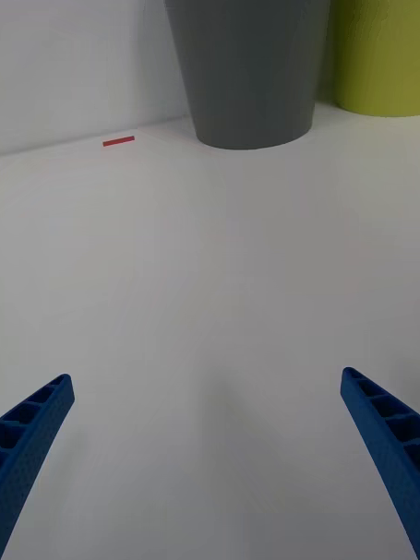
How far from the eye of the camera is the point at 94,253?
12.06 inches

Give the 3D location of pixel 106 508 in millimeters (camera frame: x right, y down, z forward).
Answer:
(-45, 99, 155)

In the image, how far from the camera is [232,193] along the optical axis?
0.357m

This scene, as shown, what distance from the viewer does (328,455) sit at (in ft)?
0.527

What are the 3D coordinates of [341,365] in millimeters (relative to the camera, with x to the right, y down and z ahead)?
(70, 46, 194)

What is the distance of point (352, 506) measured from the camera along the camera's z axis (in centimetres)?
14.5

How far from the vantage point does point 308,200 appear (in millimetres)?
330

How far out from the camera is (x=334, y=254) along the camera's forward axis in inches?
10.49

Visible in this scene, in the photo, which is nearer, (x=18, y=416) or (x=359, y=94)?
(x=18, y=416)

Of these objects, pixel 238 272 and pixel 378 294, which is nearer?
pixel 378 294

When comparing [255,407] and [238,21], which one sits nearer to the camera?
[255,407]

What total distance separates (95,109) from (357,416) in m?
0.538

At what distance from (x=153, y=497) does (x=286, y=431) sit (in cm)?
6.6

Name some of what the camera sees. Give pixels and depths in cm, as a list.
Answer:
- gray bin (249, 64): 37.5 cm

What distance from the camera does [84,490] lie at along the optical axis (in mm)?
162

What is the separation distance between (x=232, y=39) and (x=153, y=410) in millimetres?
358

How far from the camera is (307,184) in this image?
13.84 inches

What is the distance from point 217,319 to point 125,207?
7.37 inches
